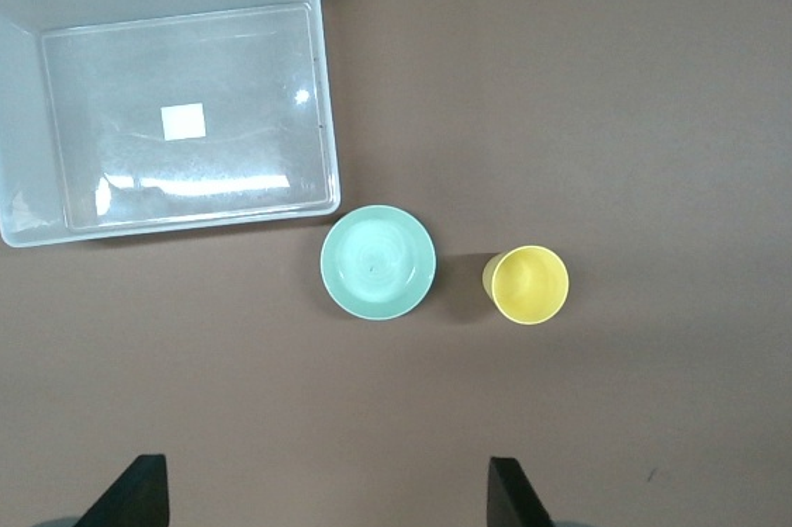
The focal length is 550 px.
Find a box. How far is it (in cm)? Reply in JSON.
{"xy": [6, 207], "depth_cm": 51.2}
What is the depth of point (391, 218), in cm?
59.1
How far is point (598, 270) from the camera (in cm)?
61.4
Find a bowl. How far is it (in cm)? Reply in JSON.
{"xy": [379, 262], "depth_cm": 61.0}
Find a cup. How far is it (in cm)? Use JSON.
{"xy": [529, 285], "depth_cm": 60.0}
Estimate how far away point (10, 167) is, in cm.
52.3
